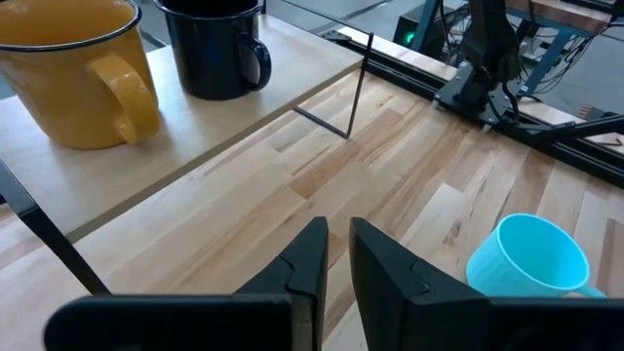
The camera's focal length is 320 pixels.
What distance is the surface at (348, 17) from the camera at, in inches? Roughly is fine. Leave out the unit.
129
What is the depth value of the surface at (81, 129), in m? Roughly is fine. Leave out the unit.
0.26
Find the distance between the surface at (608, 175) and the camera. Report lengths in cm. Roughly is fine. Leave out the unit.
54
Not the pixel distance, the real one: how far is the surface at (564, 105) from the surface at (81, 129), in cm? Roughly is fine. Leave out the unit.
293
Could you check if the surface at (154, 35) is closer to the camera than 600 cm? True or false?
True
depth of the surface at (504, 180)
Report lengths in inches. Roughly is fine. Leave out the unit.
21
